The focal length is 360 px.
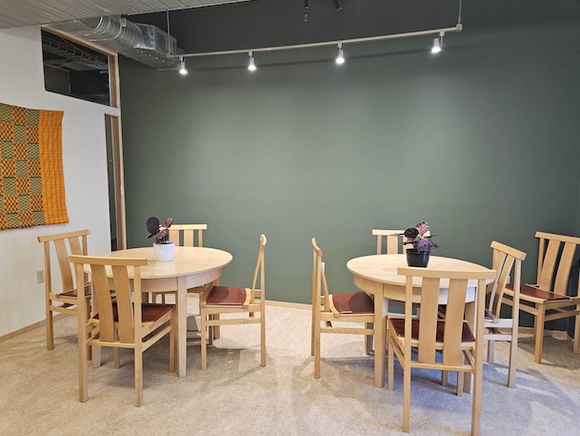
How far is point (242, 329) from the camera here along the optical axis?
336cm

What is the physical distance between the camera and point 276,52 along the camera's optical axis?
12.4 ft

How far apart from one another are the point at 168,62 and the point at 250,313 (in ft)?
9.33

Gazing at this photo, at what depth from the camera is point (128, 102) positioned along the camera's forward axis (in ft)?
14.3

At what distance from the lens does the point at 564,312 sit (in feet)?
9.39

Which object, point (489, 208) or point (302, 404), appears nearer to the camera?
point (302, 404)

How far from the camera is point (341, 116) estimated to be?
3.66 meters

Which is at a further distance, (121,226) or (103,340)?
(121,226)

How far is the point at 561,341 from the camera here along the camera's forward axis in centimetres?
316

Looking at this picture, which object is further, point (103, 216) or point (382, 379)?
point (103, 216)

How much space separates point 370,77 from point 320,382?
279cm

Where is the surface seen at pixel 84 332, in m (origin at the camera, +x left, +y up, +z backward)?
(1.27, -0.71, -2.22)

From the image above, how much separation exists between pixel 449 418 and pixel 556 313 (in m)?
1.46

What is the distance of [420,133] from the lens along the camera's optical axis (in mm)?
3464

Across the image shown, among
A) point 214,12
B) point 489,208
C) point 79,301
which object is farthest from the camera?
point 214,12

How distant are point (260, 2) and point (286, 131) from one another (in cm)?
137

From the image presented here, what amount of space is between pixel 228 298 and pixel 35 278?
6.49 ft

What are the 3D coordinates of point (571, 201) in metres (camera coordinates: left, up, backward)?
(-2.46, 0.14, -3.16)

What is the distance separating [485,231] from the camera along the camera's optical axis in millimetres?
3379

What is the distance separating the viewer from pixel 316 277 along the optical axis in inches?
105

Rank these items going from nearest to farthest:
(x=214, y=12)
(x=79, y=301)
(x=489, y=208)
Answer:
(x=79, y=301)
(x=489, y=208)
(x=214, y=12)

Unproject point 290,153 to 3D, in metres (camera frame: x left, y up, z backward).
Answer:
(-0.01, 0.69, -3.85)

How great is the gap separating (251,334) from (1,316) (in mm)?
2132
